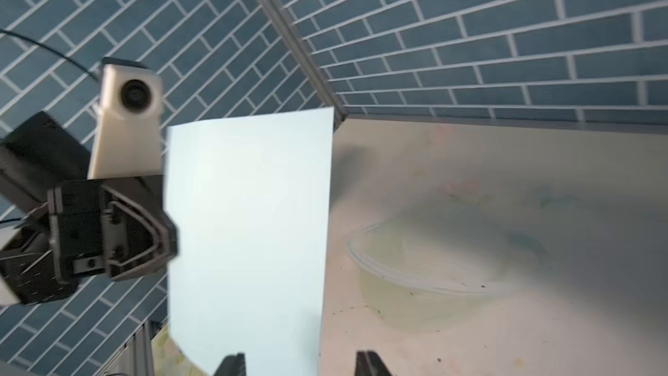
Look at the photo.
EE-frame delta to the light blue paper @ 248,168:
Left 2.1 cm / up 3.0 cm / forward 6.9 cm
